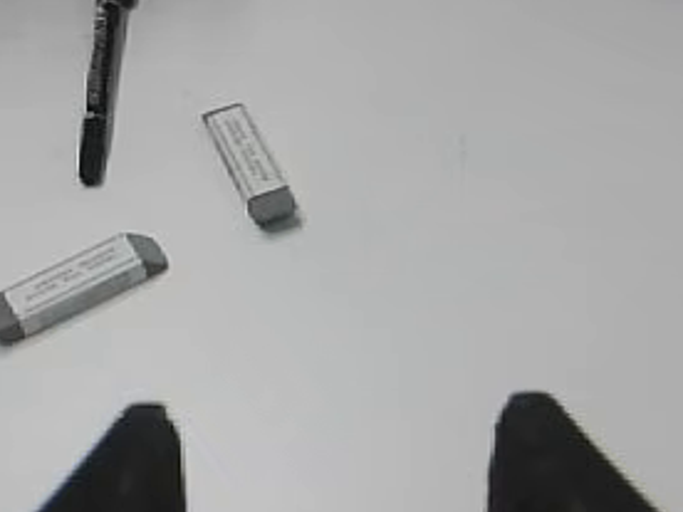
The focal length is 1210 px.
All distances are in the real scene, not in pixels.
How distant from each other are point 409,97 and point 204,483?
0.169m

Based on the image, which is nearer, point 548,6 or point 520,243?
point 520,243

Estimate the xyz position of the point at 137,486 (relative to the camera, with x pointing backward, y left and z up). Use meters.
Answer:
(-0.098, 0.016, -0.019)

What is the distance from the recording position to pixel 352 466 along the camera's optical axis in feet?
1.176

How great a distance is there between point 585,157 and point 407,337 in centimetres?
10.0

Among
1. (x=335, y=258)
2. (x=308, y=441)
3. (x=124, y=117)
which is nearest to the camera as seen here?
(x=308, y=441)

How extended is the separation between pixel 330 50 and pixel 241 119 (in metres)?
0.056

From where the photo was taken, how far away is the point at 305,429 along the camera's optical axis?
1.202 ft

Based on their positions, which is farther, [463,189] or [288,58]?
[288,58]

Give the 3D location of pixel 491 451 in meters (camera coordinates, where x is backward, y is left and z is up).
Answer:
(-0.360, -0.044, -0.058)

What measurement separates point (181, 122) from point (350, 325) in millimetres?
109

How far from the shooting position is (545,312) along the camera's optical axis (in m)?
0.390

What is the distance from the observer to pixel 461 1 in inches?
18.93

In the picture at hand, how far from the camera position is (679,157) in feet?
1.407

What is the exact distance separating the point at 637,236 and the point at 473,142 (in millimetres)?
68

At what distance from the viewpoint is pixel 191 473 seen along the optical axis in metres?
0.359

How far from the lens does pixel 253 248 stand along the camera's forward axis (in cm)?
40.9

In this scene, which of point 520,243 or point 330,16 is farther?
point 330,16

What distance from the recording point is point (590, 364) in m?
0.377

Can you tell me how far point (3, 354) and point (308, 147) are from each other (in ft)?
0.421

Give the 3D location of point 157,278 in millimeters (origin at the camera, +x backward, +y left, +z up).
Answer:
(-402, 61, -7)

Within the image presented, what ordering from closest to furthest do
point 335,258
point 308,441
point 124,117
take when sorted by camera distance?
point 308,441 < point 335,258 < point 124,117

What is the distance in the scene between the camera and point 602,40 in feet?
1.528
